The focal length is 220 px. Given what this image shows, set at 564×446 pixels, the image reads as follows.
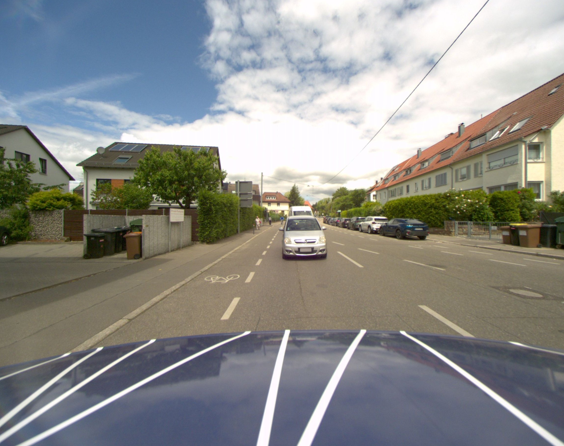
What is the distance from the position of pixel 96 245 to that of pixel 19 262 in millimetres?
2949

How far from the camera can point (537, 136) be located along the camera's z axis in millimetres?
16010

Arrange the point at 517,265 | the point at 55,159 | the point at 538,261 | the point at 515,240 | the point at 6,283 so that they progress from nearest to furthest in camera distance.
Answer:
the point at 6,283 < the point at 517,265 < the point at 538,261 < the point at 515,240 < the point at 55,159

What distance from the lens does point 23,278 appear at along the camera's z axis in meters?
6.37

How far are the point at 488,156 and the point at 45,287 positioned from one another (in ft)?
94.4

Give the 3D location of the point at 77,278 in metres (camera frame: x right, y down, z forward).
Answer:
(-5.52, 1.50, 6.27)

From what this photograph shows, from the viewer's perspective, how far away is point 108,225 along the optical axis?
1039cm

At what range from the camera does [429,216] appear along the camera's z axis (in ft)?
58.7

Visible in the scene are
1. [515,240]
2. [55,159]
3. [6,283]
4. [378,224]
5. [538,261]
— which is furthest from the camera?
[55,159]

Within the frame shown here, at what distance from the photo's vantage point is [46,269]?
7.42 metres

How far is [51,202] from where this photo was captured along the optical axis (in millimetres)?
13410

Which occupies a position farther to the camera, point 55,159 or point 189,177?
point 55,159

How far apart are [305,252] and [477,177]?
2467cm

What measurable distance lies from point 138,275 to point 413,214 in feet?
69.0

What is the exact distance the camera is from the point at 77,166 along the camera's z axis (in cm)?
2254

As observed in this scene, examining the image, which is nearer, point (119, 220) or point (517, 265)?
point (517, 265)

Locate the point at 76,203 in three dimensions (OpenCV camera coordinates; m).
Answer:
(-12.86, -1.23, 14.43)

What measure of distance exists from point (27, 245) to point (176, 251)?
9.30m

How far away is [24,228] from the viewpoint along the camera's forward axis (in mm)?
13084

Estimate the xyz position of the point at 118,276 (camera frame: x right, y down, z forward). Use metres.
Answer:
(-4.64, 1.53, 6.56)

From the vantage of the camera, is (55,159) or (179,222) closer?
(179,222)

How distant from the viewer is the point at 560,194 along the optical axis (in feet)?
51.0

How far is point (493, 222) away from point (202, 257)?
18657 mm
